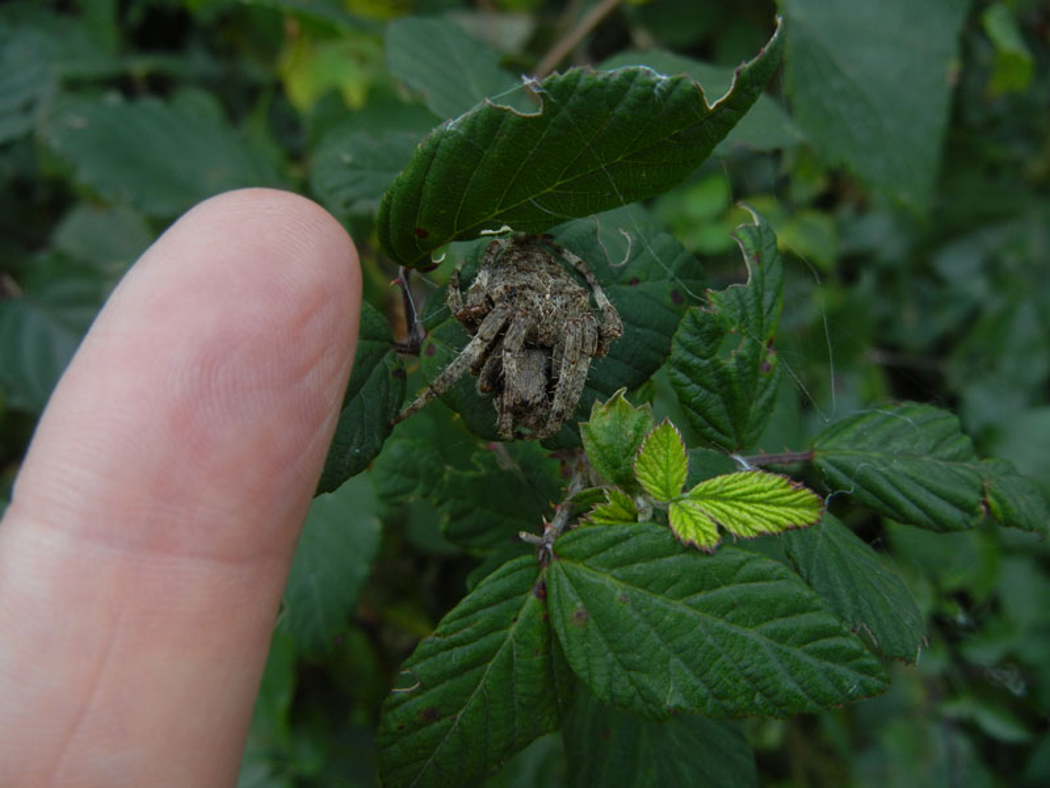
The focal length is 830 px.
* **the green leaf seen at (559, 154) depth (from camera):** 5.5 cm.
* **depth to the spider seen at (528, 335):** 7.4 cm.
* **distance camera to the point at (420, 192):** 5.7 cm.
